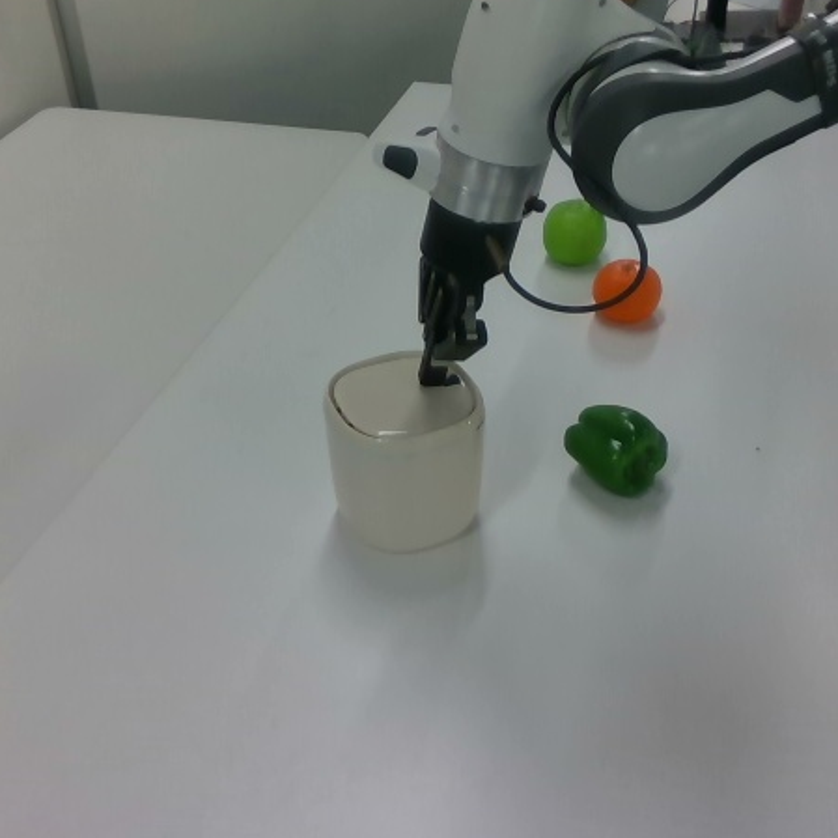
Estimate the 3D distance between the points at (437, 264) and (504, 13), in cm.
20.1
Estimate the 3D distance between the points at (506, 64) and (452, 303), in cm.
20.3
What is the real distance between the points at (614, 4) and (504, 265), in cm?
21.0
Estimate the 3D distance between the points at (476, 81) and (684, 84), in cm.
14.7
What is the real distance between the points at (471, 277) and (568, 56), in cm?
18.3
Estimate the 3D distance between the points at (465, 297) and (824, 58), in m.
0.309
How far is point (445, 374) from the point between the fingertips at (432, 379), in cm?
2.3
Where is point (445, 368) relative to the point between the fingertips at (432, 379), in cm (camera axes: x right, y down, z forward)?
0.9, -0.9, -2.4
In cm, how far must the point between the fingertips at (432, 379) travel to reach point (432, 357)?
3.1
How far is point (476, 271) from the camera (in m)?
0.882
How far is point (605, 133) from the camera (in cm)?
72.8
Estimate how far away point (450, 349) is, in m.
0.910
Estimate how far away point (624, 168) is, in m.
0.727
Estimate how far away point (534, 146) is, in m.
0.819
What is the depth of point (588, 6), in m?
0.770
